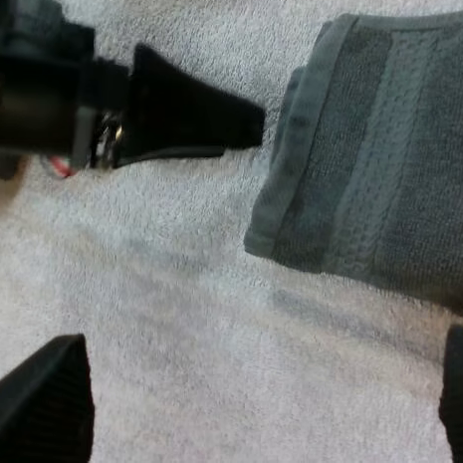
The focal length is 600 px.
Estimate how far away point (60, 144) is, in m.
0.286
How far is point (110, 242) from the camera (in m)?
0.440
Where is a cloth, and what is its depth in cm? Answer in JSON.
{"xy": [398, 186], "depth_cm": 30.2}
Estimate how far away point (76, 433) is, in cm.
10.2
